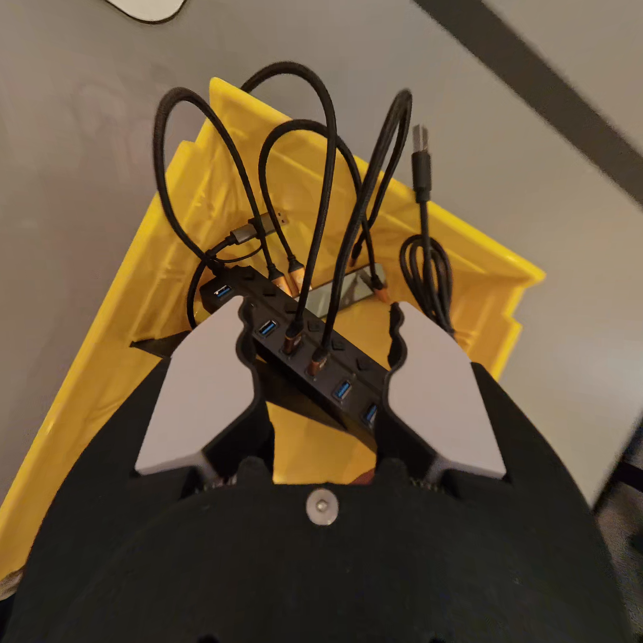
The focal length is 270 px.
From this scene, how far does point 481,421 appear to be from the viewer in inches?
2.74

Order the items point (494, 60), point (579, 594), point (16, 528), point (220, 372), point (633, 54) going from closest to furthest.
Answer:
point (579, 594) < point (220, 372) < point (16, 528) < point (494, 60) < point (633, 54)

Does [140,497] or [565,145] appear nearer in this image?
[140,497]

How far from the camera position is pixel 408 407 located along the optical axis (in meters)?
0.072

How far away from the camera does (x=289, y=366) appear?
0.176 metres

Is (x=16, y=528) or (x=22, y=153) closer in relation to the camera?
(x=16, y=528)

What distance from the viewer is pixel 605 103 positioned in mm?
279

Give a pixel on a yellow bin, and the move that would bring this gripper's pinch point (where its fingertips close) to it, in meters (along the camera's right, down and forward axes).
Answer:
(487, 264), offset (0.107, -0.027, 0.031)

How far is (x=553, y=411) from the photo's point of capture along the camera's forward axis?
0.296m

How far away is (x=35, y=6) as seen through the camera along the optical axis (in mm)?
201

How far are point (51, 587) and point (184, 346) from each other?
0.197 feet

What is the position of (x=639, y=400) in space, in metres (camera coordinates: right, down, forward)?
(0.369, 0.091, 0.313)

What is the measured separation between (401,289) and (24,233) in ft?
1.016

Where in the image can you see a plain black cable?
(422, 195)

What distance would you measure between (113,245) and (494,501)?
281mm

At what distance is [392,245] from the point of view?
0.204 metres

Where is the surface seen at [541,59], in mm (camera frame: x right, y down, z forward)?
(216, -258, 266)

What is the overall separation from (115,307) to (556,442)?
42.2 centimetres

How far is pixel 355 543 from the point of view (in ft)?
0.147

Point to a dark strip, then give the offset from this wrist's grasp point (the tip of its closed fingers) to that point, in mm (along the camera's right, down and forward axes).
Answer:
[543,83], offset (219, -226, 124)

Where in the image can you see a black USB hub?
(309, 349)
